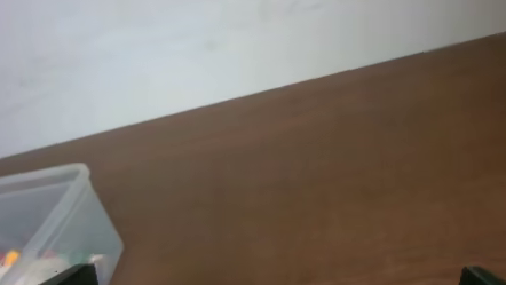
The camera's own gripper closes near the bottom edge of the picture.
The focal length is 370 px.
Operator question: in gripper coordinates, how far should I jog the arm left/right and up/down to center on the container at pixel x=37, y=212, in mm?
Shift 241 mm left and 143 mm down.
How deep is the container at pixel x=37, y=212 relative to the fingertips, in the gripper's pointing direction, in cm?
The container at pixel x=37, y=212: 23.8 cm.
